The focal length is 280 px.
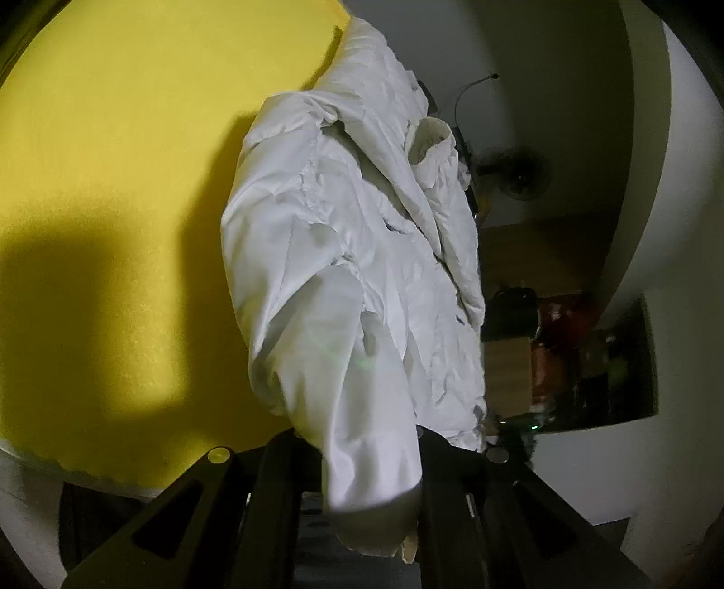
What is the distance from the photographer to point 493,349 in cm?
175.5

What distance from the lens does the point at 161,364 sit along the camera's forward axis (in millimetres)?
102

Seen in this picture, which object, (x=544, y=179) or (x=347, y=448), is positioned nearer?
(x=347, y=448)

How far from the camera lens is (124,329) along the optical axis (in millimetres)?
88

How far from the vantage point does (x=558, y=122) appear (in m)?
1.339

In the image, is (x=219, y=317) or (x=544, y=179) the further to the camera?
(x=544, y=179)

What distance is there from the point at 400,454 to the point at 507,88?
2204 mm

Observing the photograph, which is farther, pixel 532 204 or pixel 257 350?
pixel 532 204

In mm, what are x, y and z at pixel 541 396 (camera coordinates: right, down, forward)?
(1309, 651, 1582)

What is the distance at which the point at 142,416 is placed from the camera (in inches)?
3.51

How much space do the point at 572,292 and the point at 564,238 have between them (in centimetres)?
56.9

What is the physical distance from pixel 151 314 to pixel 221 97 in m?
0.144

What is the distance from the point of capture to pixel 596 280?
68.49 inches

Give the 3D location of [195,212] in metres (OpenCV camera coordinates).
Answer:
(-0.084, -0.048, 0.123)

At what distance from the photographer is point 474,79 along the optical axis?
1297 millimetres

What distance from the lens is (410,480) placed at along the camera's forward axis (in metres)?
0.063

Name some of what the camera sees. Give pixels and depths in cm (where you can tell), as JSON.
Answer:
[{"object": "white jacket", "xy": [343, 254]}, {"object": "sleeve cuff", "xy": [375, 489], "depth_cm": 6.2}, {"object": "yellow counter", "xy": [112, 181]}]

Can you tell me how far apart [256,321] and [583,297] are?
255.2 cm
